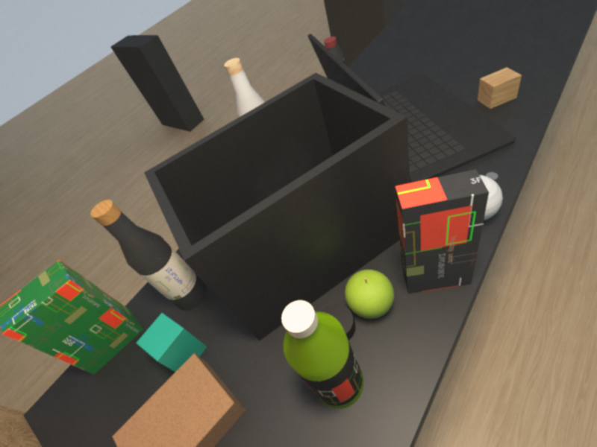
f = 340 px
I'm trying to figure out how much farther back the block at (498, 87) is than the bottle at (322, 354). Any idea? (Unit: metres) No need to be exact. 0.35 metres
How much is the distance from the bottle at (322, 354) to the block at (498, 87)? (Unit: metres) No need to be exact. 0.64 metres
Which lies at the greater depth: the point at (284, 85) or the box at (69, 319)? the point at (284, 85)
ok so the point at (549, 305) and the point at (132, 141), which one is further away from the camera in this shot the point at (132, 141)
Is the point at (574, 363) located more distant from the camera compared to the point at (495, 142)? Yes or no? yes
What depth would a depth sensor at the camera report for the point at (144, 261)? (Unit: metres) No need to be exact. 0.48 metres
